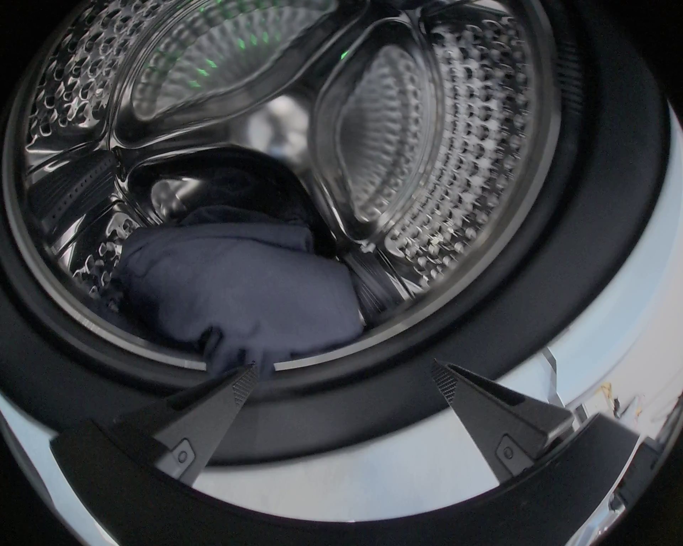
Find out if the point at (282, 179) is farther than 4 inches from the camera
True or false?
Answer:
true
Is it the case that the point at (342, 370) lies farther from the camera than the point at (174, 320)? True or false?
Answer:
true
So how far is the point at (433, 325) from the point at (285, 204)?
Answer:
Best guess: 9.4 inches.
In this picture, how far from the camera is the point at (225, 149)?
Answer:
Maybe 6.8 inches.
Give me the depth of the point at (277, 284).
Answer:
Roughly 4.5 inches from the viewpoint.
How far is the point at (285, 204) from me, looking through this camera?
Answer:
9.9 inches from the camera.
